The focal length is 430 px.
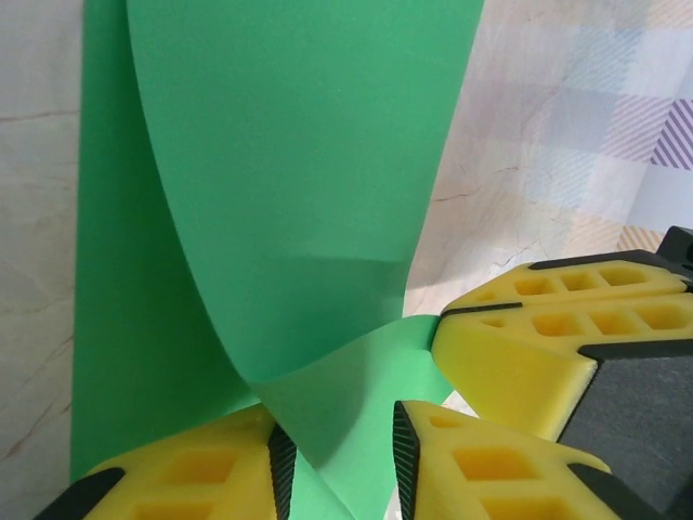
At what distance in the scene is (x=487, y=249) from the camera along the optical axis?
189 millimetres

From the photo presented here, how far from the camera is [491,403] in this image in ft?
0.36

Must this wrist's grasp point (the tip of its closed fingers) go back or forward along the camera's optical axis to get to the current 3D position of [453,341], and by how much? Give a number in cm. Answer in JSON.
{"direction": "forward", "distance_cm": 2.4}

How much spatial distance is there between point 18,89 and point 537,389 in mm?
109

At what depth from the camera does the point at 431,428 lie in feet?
0.24

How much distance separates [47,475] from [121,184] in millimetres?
48

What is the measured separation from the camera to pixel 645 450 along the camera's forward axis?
0.10 m

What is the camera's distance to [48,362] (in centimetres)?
6.2

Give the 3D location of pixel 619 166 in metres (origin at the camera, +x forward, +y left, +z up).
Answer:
(0.383, -0.255, 0.087)

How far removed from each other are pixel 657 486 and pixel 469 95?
11.4cm

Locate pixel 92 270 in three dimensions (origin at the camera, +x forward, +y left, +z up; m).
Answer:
(0.062, 0.037, -0.001)

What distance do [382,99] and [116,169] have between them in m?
0.06

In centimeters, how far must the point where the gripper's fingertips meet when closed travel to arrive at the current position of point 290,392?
1.5

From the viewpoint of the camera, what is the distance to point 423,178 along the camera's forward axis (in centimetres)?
12.5

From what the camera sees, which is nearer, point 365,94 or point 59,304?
point 59,304

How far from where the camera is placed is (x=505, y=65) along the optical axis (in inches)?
5.56

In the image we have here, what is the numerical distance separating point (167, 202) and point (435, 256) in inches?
4.03

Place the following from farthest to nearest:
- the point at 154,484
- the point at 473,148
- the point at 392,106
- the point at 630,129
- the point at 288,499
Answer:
the point at 630,129 → the point at 473,148 → the point at 392,106 → the point at 288,499 → the point at 154,484

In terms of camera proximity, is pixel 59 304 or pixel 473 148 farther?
pixel 473 148

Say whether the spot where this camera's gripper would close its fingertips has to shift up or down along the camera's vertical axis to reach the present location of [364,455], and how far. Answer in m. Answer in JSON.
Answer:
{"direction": "down", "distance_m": 0.022}

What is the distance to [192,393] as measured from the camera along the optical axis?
85mm

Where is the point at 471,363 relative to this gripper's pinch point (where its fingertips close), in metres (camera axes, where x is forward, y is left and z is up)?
(0.020, -0.034, 0.008)

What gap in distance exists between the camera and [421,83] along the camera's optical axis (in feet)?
0.36

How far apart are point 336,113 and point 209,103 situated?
0.099 feet

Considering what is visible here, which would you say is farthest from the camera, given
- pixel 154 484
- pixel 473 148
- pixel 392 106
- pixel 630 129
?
pixel 630 129

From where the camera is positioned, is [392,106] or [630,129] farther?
[630,129]

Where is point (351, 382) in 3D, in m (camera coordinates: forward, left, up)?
(0.105, -0.003, -0.030)
